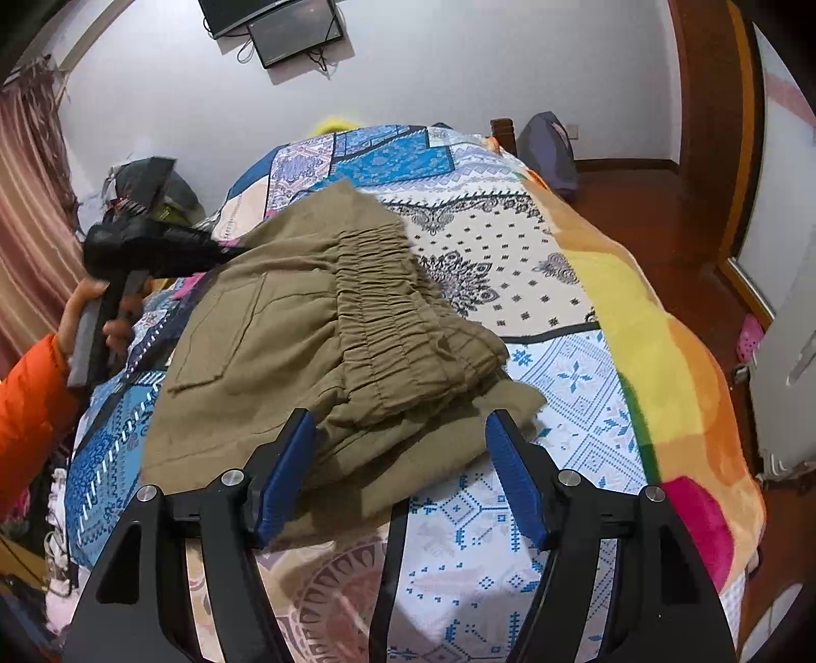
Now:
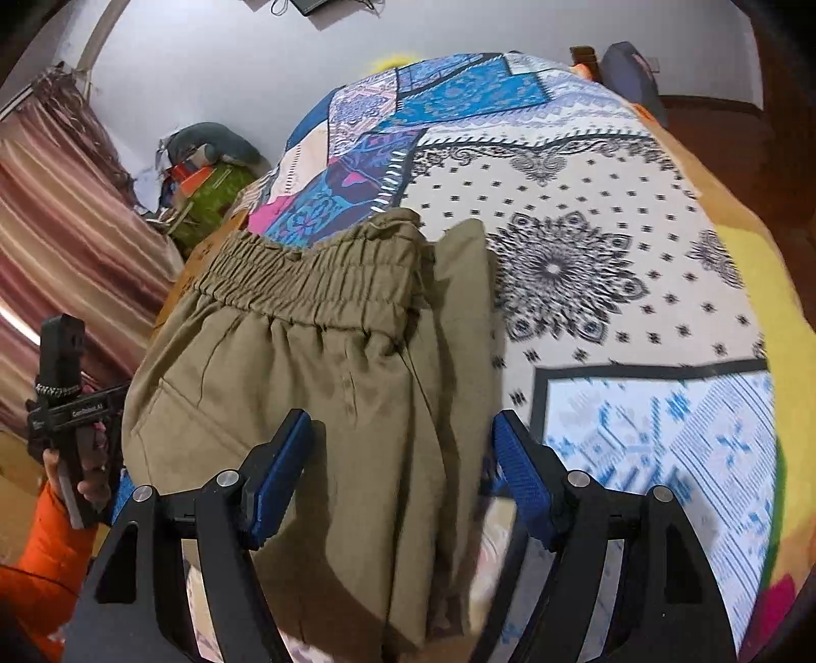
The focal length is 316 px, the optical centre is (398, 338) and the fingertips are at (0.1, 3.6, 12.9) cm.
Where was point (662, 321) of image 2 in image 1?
[507, 312]
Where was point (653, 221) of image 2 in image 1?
[511, 251]
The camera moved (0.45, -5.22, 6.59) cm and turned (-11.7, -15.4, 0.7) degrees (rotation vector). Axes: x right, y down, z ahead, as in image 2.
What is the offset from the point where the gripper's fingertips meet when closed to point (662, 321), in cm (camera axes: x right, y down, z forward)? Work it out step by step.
Match in image 1: (507, 312)
Lens distortion: noticeable, but triangulation still works here
With the camera's turn undone = (507, 312) rotated by (11.7, 15.4, -0.7) degrees = (622, 233)
Disparity in y = 233 - 321 = -88 px
Pixels from centre = 233 - 338 = -105 px
Depth = (focal length · move down - pixels from centre · move ahead) / disparity = (316 · (-5.22) - (-105) · 6.59) / (-88) = (-1649.52 - (-691.95)) / (-88) = -957.57 / (-88) = 10.9 cm
Right of the camera ≈ 12.3 cm
Down from the camera ≈ -0.8 cm
From the fingertips = (right, down, depth) - fingertips = (12.3, -0.8, 10.9) - (0.1, 3.6, 12.9) = (12.2, -4.4, -2.0) cm
Between the fingers? no
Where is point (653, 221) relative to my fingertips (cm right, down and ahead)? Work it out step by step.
Match in image 1: (511, 251)
Lens distortion: too large to triangulate
Estimated depth ≈ 13.6 cm
Right of the camera ≈ 15.7 cm
Down from the camera ≈ -7.2 cm
From the fingertips = (right, down, depth) - fingertips = (15.7, -7.2, 13.6) - (0.1, 3.6, 12.9) = (15.6, -10.8, 0.7) cm
Between the fingers? no
